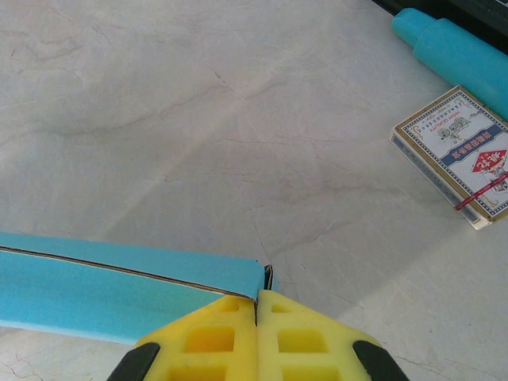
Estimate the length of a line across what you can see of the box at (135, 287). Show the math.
Physical size ≈ 3.3 cm
Endpoints: (130, 342), (139, 247)
Size in pixels = √((139 − 130)² + (342 − 247)²) = 95 px
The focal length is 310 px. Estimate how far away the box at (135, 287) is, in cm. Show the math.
Distance from the camera = focal length × physical size ÷ size in pixels = 310 × 3.3 ÷ 95 = 10.8 cm
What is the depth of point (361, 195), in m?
0.232
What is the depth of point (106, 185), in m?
0.288
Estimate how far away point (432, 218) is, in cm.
21.6
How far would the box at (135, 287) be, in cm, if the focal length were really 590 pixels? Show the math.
Distance from the camera = focal length × physical size ÷ size in pixels = 590 × 3.3 ÷ 95 = 20.5 cm
